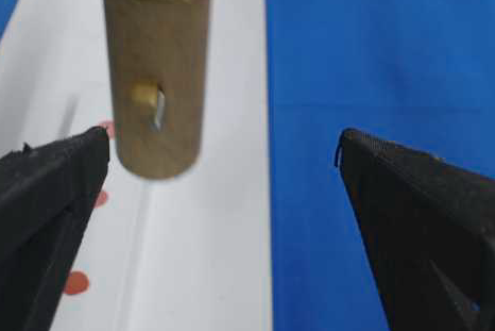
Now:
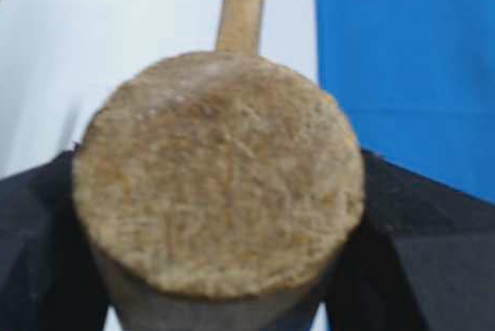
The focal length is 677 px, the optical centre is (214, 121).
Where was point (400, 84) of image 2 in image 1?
[332, 83]
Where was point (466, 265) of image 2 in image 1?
on the gripper
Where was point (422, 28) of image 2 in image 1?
[350, 43]
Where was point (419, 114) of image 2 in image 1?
[345, 104]
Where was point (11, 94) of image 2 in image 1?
[20, 93]
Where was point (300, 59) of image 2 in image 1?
[252, 66]
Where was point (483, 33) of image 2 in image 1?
[398, 46]
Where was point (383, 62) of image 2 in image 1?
[319, 68]
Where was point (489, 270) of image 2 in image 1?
on the gripper
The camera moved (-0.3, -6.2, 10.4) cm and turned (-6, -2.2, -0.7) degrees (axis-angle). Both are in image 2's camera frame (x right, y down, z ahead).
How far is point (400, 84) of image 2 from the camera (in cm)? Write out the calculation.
Same point in image 1: (332, 83)
Lens distortion: small
With the camera's turn undone = (332, 83) rotated by (6, 2.2, 0.7) degrees = (361, 12)
Disparity in y = 12 − 84 = -72 px
Pixels from centre = 12 − 121 = -109 px
Depth = (focal length × move down − pixels from centre × move ahead) / disparity = (677 × (-6.2) − (-109) × 10.4) / (-72) = (-4197.4 − (-1133.6)) / (-72) = -3063.8 / (-72) = 42.6 cm
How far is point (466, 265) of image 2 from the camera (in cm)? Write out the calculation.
Same point in image 1: it moves with the camera, so can't triangulate
Estimated depth ≈ 8.9 cm
